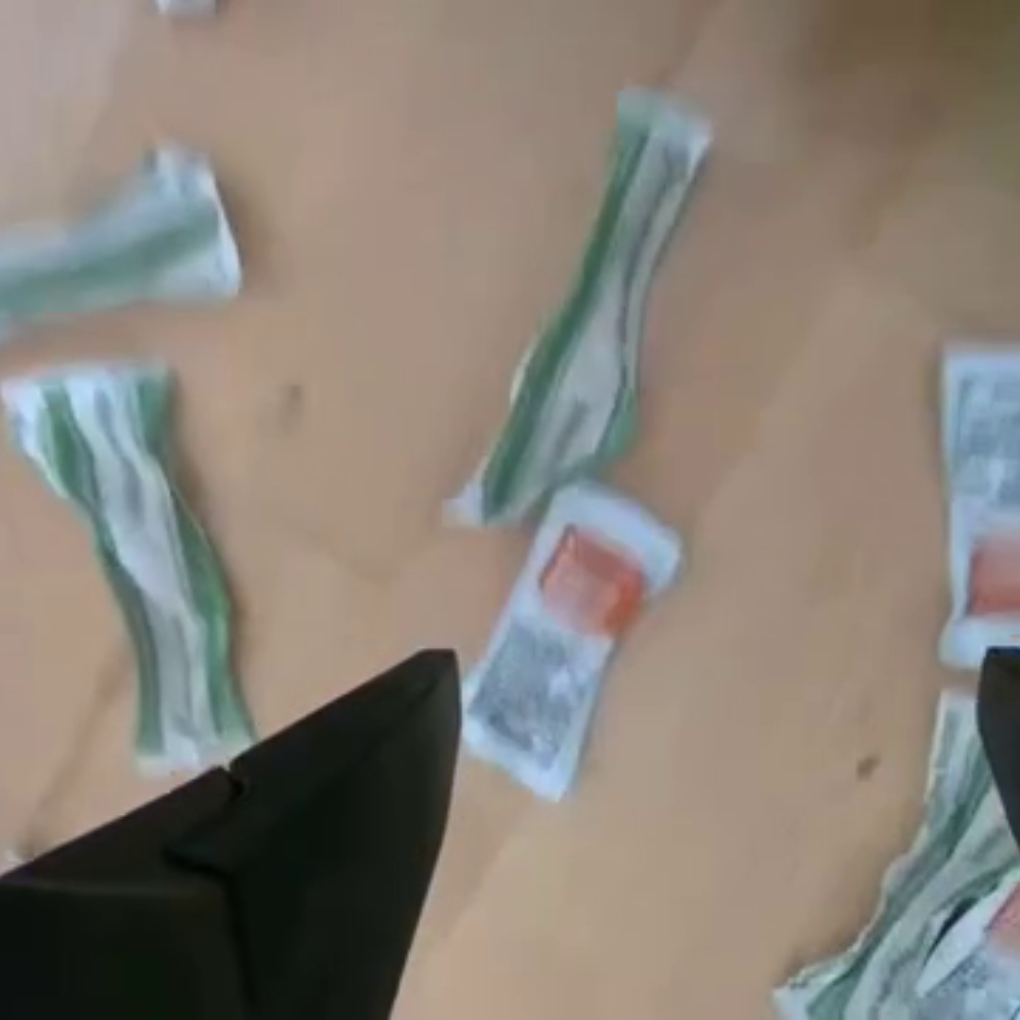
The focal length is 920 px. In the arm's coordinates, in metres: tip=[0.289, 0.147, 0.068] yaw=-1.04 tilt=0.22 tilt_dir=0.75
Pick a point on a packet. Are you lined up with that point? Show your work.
Packet: at (602, 565)
Spot straight below the gripper: (702, 569)
Gap right in the picture ≈ -0.019 m
Gap up in the picture ≈ 0.001 m
Picture right, in the arm's axes = (cos(yaw), sin(yaw)) = (cos(-1.04), sin(-1.04)) = (0.506, -0.862)
Picture up, in the arm's axes = (-sin(yaw), cos(yaw)) = (0.862, 0.506)
Move = gap right × picture right + gap up × picture up = -0.019 × (0.506, -0.862) + 0.001 × (0.862, 0.506) = (-0.009, 0.017) m
New position = tip + move = (0.289, 0.147) + (-0.009, 0.017) = (0.280, 0.164) m
Distance to move = √((-0.009)² + 0.017²) = 0.019 m
Lined up (within 0.02 m)? 0.019 < 0.02, so yes
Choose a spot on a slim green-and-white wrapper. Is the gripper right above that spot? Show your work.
Slim green-and-white wrapper: at (570, 429)
Spot straight below the gripper: (702, 569)
Gap right in the picture ≈ -0.025 m
Gap up in the picture ≈ 0.028 m
Picture right, in the arm's axes = (cos(yaw), sin(yaw)) = (cos(-1.04), sin(-1.04)) = (0.506, -0.862)
Picture up, in the arm's axes = (-sin(yaw), cos(yaw)) = (0.862, 0.506)
Move = gap right × picture right + gap up × picture up = -0.025 × (0.506, -0.862) + 0.028 × (0.862, 0.506) = (0.011, 0.036) m
New position = tip + move = (0.289, 0.147) + (0.011, 0.036) = (0.300, 0.183) m
Distance to move = √(0.011² + 0.036²) = 0.038 m
Lined up (within 0.02 m)? 0.038 ≥ 0.02, so no
